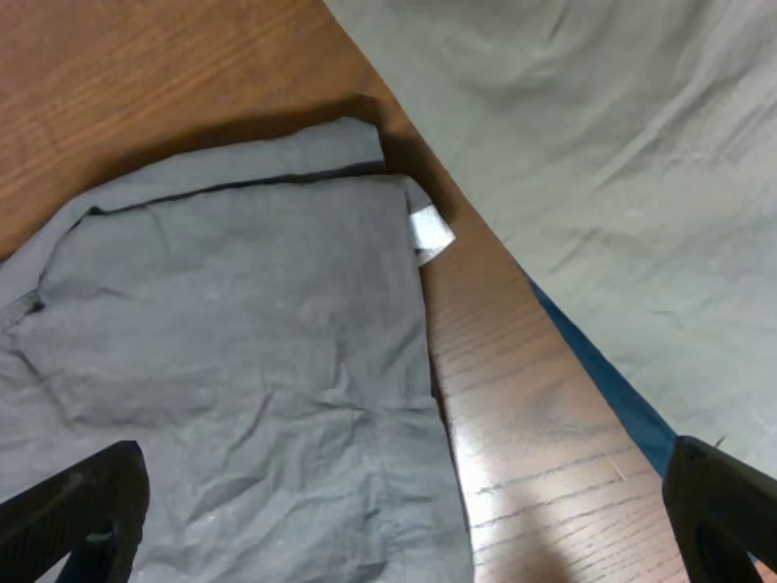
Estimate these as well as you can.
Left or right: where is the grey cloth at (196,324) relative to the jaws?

left

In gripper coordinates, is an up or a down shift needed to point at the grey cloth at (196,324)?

down

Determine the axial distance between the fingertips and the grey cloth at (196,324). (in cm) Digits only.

22.6

